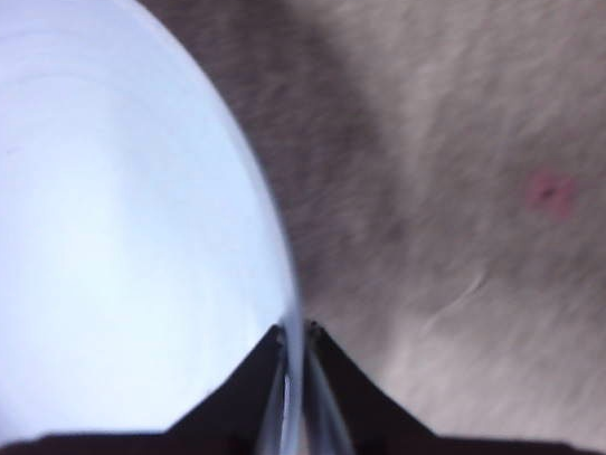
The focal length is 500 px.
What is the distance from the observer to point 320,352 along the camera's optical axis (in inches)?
4.37

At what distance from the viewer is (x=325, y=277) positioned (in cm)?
14.6

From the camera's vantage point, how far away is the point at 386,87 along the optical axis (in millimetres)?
130

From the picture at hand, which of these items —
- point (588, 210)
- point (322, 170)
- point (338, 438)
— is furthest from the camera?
point (322, 170)

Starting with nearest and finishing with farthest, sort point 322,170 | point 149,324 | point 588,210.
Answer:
1. point 588,210
2. point 322,170
3. point 149,324

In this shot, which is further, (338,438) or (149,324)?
(149,324)

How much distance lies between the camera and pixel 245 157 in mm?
144

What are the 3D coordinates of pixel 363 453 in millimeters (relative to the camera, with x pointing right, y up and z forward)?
(8, -31, 68)

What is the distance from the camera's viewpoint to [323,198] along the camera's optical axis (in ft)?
0.465

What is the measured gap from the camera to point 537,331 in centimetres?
12.8

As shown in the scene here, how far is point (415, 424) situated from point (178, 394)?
10.1cm

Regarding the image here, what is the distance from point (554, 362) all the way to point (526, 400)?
0.013 meters

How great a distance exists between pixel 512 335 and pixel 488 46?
0.072 metres

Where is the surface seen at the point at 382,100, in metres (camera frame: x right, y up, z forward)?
(0.021, 0.033, 0.131)

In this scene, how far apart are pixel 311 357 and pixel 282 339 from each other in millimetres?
12

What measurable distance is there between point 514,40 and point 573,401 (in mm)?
91

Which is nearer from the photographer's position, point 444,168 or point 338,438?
point 338,438

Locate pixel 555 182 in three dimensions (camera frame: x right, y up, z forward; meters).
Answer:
(0.060, 0.011, 0.120)

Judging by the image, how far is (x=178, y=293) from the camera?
158 millimetres

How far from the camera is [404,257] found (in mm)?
137

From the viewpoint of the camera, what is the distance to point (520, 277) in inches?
5.01

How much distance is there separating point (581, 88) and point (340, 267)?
0.073m
